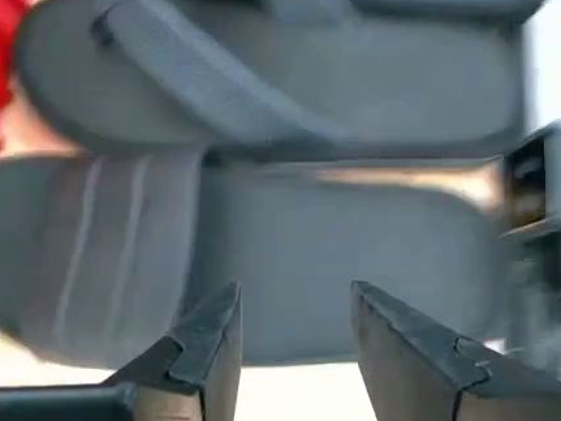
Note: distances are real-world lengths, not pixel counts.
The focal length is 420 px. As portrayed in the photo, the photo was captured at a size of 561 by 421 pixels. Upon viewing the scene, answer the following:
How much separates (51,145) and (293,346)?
184mm

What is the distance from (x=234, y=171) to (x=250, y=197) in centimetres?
1.9

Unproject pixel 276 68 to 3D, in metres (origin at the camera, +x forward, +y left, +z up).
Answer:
(0.240, 0.003, 0.080)

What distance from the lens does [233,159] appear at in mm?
224

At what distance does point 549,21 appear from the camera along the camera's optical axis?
0.27 m

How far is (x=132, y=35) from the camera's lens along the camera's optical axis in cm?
21.1

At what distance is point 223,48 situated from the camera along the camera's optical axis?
0.805 feet

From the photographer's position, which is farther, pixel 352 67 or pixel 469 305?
pixel 352 67

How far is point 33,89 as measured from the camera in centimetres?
24.3

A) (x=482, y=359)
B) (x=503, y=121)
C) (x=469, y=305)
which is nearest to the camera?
(x=482, y=359)

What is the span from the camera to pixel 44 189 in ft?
0.71

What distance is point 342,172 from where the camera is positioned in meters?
0.23

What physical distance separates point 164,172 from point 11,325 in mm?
110

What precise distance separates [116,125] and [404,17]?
6.96 inches

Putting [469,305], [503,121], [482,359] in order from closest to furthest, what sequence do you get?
[482,359] < [469,305] < [503,121]

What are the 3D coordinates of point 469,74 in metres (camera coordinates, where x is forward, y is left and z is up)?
(0.239, -0.104, 0.074)

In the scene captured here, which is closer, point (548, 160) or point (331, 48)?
point (548, 160)

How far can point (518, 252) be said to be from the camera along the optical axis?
7.95 inches

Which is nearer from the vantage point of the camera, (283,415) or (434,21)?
(283,415)

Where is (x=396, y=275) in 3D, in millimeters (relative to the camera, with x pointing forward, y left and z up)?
(198, -53, -30)

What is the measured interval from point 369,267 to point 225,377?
132 millimetres

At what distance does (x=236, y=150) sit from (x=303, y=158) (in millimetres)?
35

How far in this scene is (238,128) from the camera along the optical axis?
0.21m
